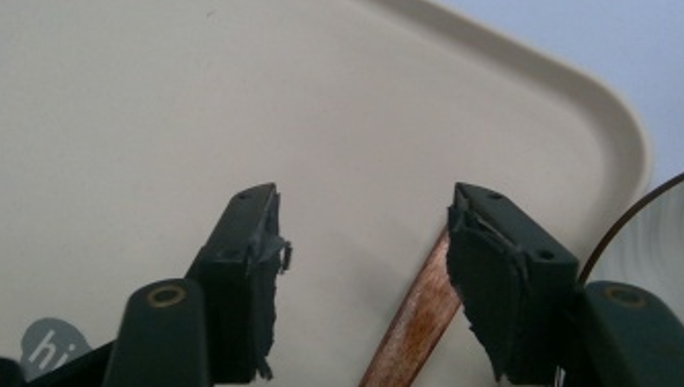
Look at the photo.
What's the depth to the wooden spoon at (x=406, y=345)? Tell me briefly.
Answer:
Roughly 12.8 centimeters.
Camera-to-surface at (x=416, y=244) range? Tell me briefly.
Answer:
Approximately 14.7 centimeters.
What depth would a depth sensor at the camera report for the surface at (x=545, y=191)? Answer in a sentence.
Answer:
It's roughly 15.4 centimeters from the lens.
Can you measure the wooden spoon at (x=406, y=345) to the surface at (x=545, y=191)? Tell me briefly.
Answer:
Looks like 7.2 centimeters.
Give me the depth of the surface at (x=80, y=35). Tell me briefly.
Answer:
Somewhere near 19.1 centimeters.
Can you tell how far the surface at (x=351, y=181) is from the camera? Answer in a sentence.
Answer:
I'd estimate 15.7 centimeters.
In this picture, how far from the camera is the surface at (x=41, y=218)? Tell me briefly.
Answer:
Somewhere near 15.4 centimeters.
